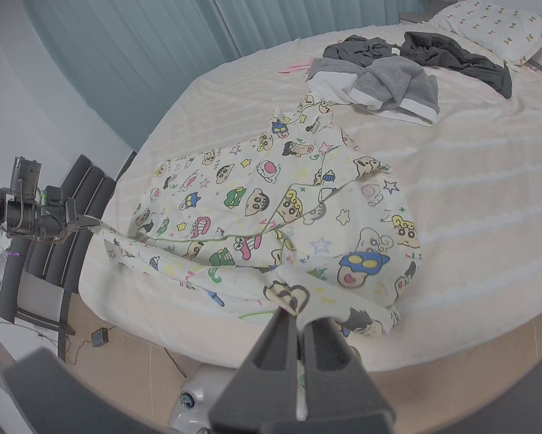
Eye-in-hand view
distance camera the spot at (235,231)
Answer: 29.4 centimeters
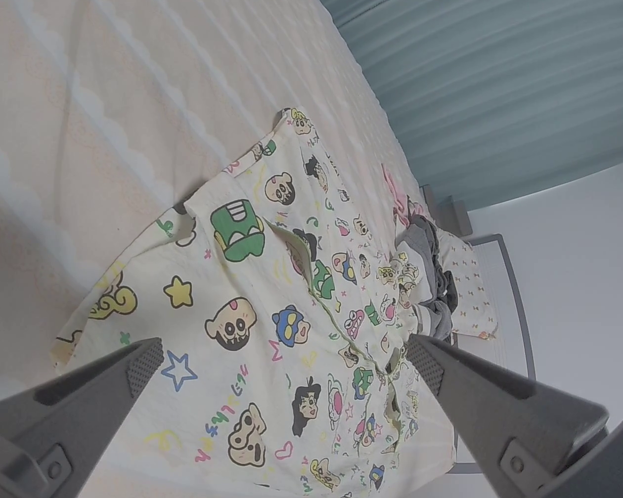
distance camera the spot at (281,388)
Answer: 20.9 centimeters
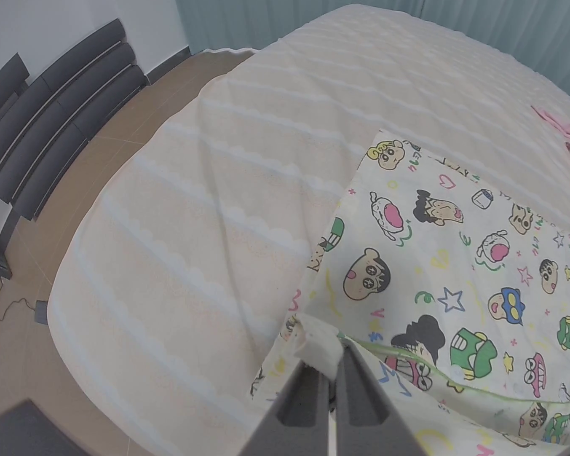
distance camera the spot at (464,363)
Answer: 12.7 centimeters
